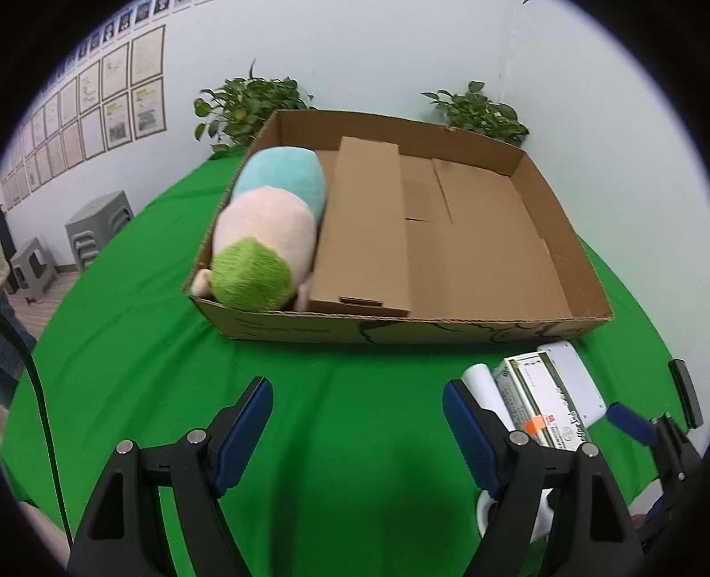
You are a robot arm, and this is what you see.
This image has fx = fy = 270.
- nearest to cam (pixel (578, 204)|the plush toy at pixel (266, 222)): The plush toy at pixel (266, 222)
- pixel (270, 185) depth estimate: 21.7 cm
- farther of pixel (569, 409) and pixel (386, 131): Pixel (386, 131)
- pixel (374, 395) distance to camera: 22.9 cm
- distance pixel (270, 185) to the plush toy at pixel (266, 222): 4.9 cm
